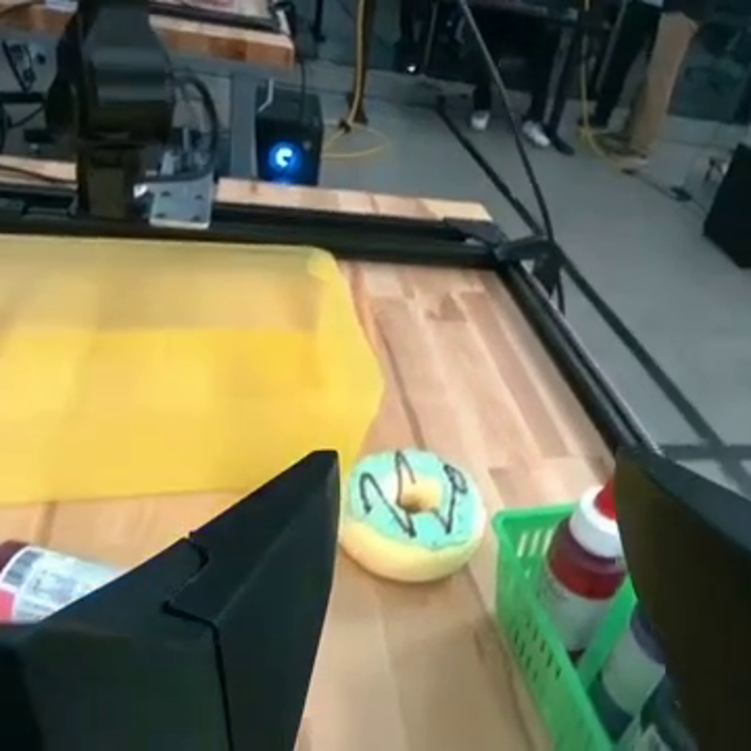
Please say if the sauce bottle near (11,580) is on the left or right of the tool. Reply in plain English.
For alignment with the sauce bottle near (11,580), the direction of travel is left.
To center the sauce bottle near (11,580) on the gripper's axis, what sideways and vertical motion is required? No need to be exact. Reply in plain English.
In the gripper's own frame, pointing the fingers straight at the sauce bottle near (11,580) calls for a shift of 182 millimetres to the left and 123 millimetres down.
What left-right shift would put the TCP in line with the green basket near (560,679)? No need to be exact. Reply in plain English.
Lining my fingers up with the green basket takes a sideways move of 42 millimetres to the right.
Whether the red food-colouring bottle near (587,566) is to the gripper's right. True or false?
true
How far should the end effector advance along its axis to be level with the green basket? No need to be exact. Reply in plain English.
The forward distance from the fingertips along the gripper's pointing direction to the green basket is 114 millimetres.
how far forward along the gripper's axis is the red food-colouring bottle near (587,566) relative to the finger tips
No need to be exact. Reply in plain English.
Projected onto the approach axis, the distance from the fingertips to the red food-colouring bottle near (587,566) comes to 139 millimetres.
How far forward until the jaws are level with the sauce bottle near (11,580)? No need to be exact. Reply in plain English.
Projected onto the approach axis, the distance from the fingertips to the sauce bottle near (11,580) comes to 131 millimetres.
